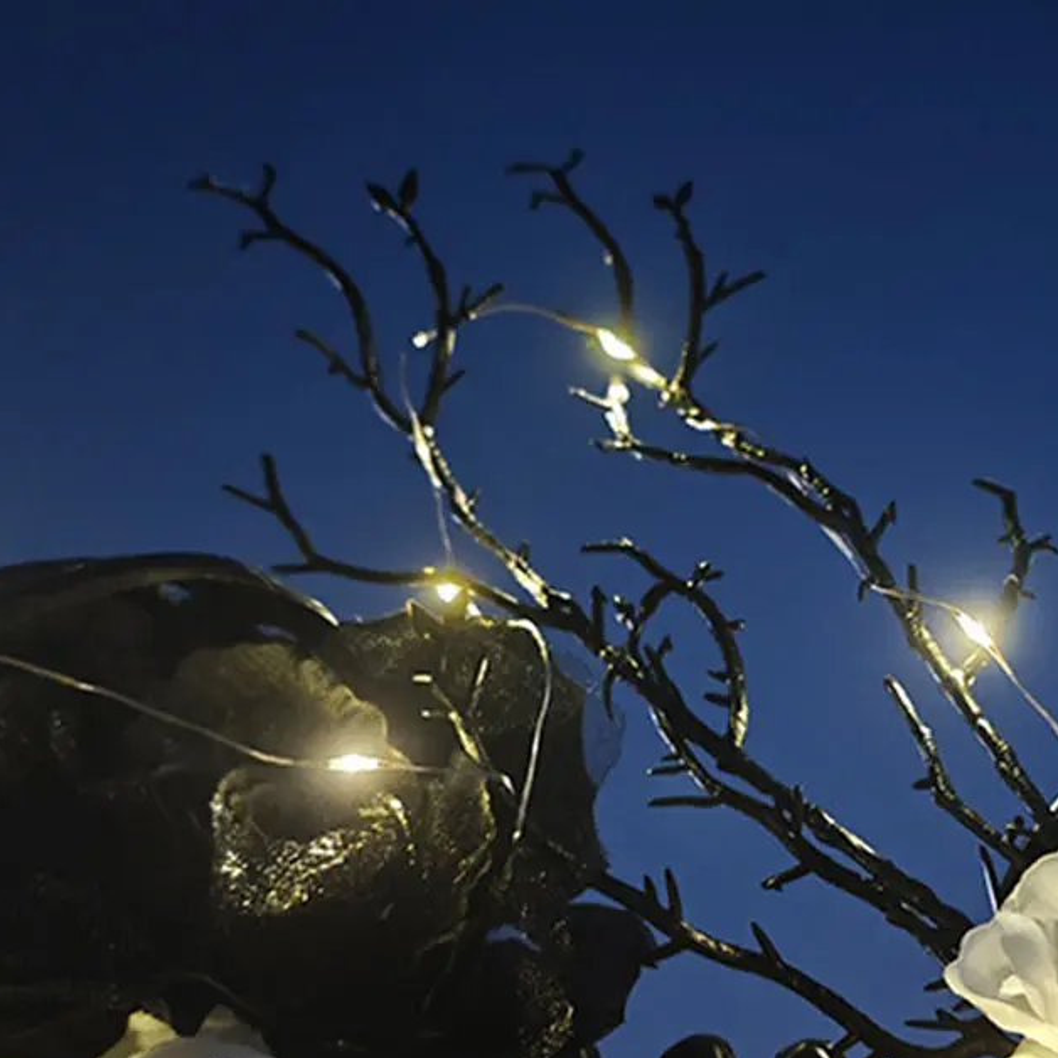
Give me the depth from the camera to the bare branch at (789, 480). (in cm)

51.2cm.

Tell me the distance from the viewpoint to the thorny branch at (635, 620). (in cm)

48.1cm.

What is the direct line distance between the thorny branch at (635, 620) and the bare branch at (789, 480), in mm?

51mm.

